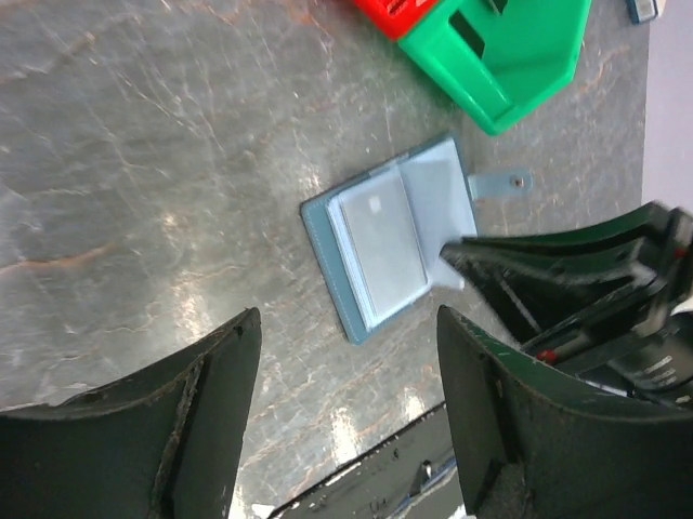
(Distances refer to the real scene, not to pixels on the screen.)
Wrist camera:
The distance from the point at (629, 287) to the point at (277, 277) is 7.1 in.
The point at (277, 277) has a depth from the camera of 9.9 in.
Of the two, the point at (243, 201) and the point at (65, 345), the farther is the point at (243, 201).
